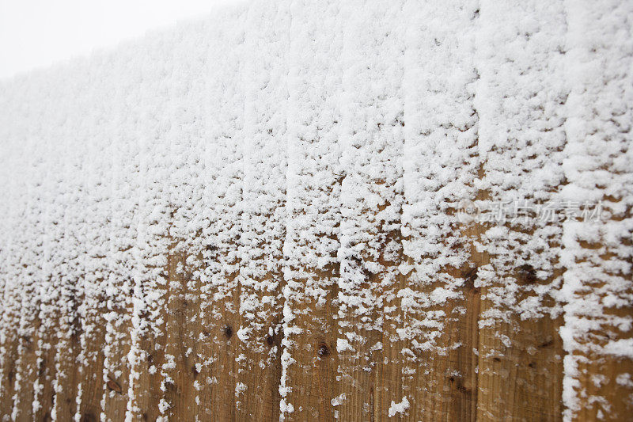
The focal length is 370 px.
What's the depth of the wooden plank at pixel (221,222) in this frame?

58.9 cm.

